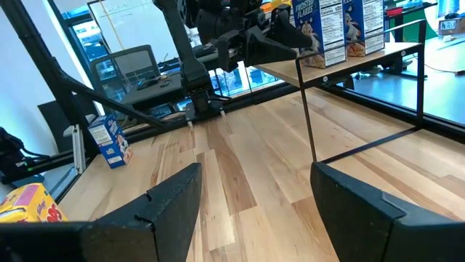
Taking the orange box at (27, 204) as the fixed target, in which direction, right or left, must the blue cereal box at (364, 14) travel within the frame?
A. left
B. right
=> A
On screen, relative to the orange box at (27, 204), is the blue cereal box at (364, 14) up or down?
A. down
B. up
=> B
